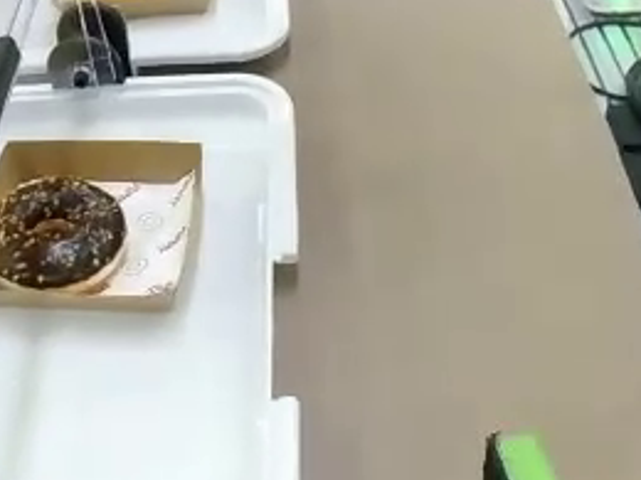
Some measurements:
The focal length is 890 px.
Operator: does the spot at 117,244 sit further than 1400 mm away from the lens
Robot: No
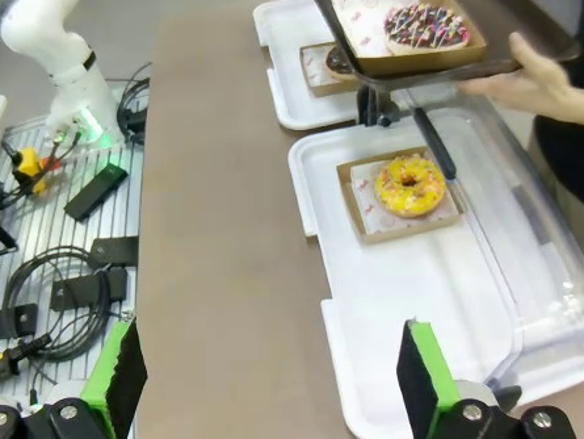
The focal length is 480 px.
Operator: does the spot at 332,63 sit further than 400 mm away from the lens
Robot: Yes
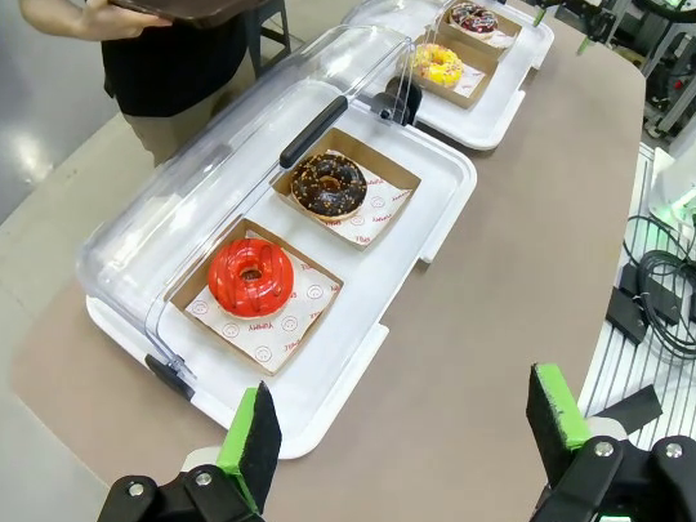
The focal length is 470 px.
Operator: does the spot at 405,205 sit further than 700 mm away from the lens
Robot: No
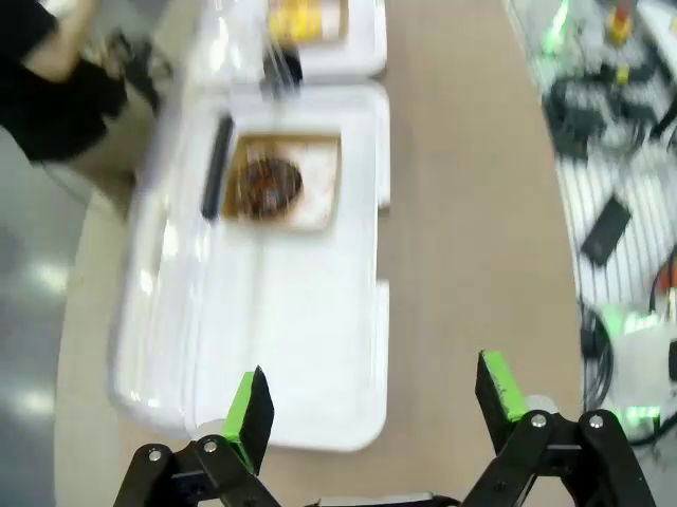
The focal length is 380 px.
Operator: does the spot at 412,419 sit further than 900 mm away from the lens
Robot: No
